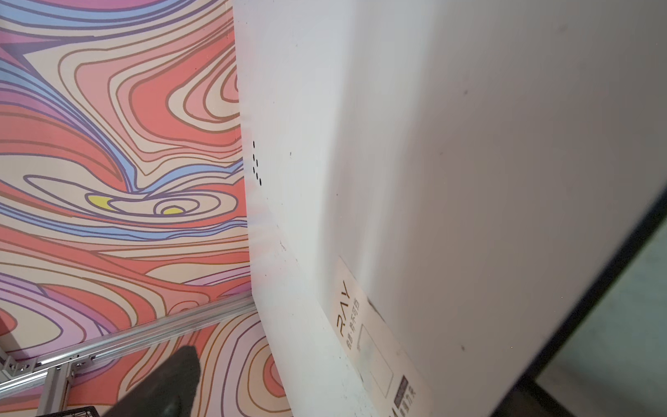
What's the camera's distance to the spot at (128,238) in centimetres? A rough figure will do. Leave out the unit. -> 51
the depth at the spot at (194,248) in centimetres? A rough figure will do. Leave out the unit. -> 58
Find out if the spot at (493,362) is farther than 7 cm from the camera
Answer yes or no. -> Yes
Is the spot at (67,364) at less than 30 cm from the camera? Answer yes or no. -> No
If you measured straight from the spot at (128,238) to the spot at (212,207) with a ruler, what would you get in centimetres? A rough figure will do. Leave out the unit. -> 15
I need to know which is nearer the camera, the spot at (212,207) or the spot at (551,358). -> spot at (551,358)
